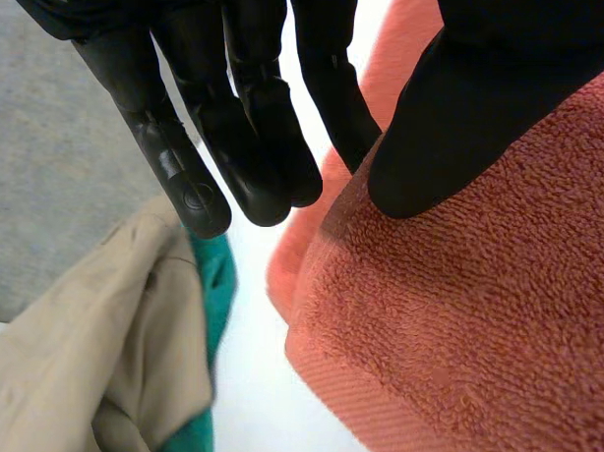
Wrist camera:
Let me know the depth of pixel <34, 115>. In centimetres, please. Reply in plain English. From the lens, pixel <34, 115> is about 53.8 cm away.
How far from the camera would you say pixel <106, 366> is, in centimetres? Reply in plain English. Seen from the camera, pixel <106, 366> lies at a depth of 24.9 cm.
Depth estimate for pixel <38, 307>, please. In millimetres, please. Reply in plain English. The z-distance from the camera to pixel <38, 307> is 331 mm.
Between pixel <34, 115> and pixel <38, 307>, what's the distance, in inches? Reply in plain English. distance from pixel <34, 115> to pixel <38, 307> is roughly 13.3 in
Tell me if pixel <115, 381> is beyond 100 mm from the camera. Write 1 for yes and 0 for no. 1
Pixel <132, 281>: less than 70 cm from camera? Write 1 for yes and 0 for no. 1
